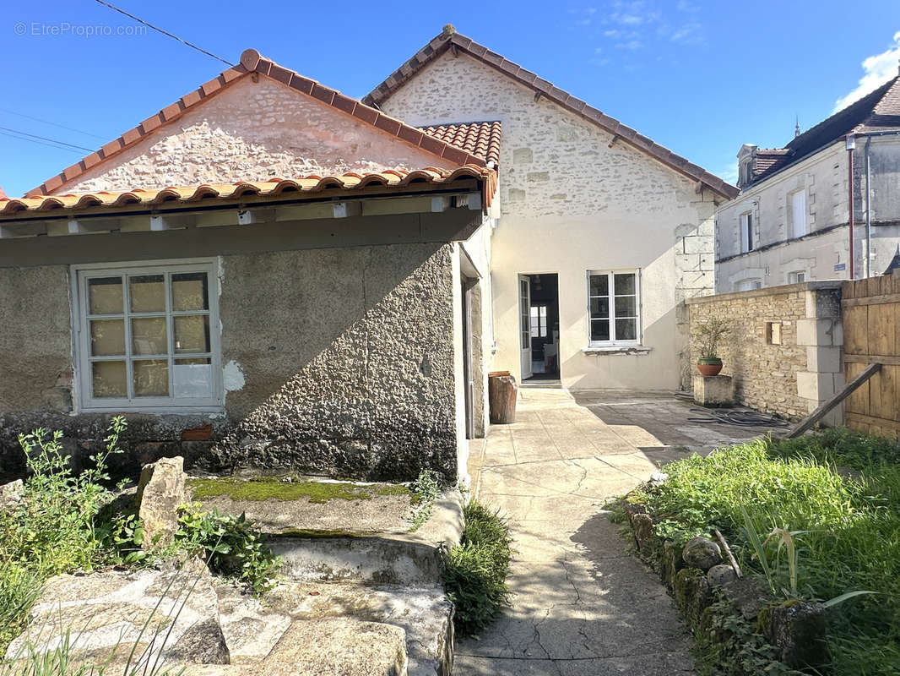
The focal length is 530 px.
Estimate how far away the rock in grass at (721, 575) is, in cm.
276.4
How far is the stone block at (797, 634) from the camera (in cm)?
213.5
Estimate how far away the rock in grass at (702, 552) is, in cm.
298.6
